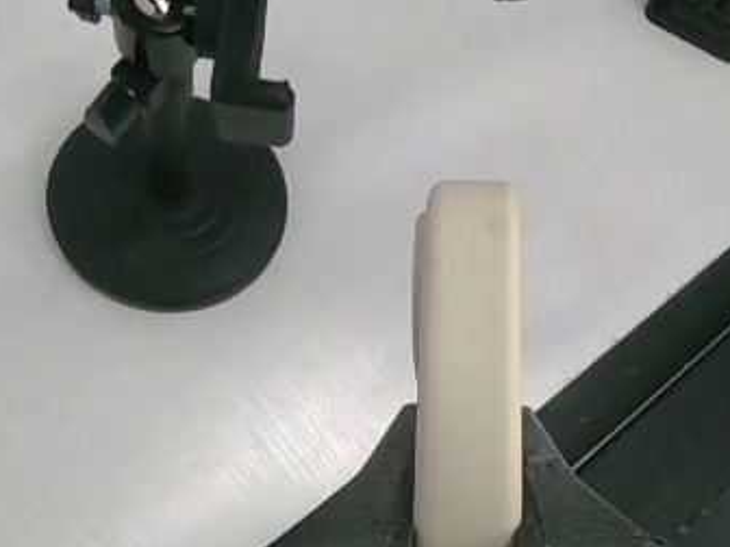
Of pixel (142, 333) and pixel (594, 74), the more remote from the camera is pixel (594, 74).
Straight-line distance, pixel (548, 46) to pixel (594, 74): 3.2 centimeters.
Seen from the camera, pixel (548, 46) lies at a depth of 50.6 centimeters.
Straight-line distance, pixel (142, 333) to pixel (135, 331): 0.3 centimeters.
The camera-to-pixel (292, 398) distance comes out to 42.3 centimeters.
